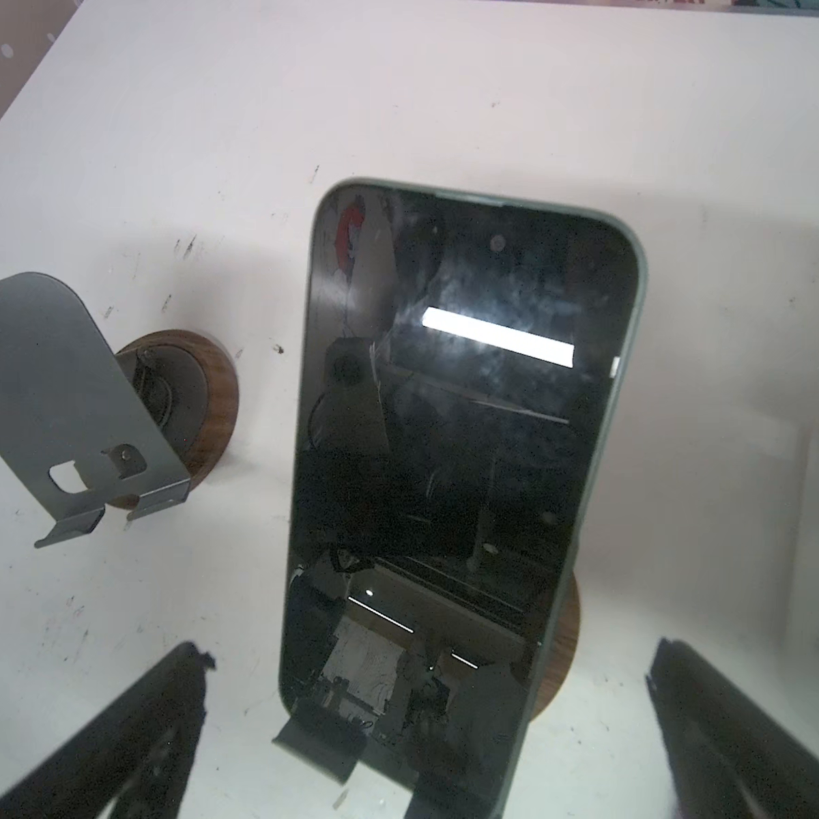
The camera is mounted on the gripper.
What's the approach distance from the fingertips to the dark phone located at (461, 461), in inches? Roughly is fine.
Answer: 1 in in the pointing direction.
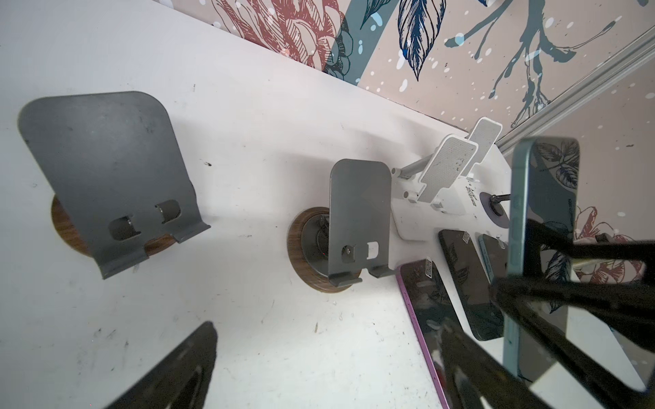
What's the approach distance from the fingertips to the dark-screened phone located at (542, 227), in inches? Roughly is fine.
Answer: 2 in in the pointing direction.
